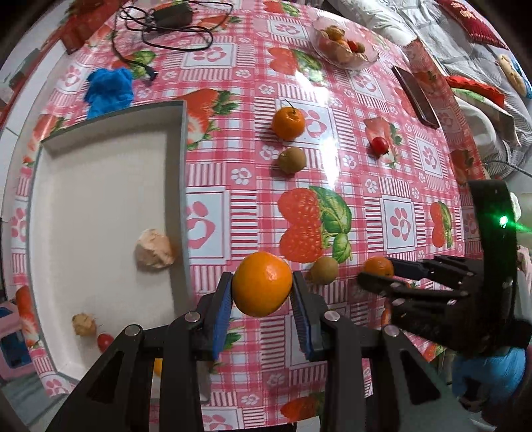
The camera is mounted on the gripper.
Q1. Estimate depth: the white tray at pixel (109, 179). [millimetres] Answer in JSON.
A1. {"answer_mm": 167}

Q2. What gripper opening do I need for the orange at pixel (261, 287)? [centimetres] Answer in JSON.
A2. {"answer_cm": 3.0}

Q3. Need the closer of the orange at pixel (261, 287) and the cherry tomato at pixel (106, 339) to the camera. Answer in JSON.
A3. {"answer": "orange"}

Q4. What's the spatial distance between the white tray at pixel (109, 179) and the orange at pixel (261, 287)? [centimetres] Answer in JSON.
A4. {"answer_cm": 19.0}

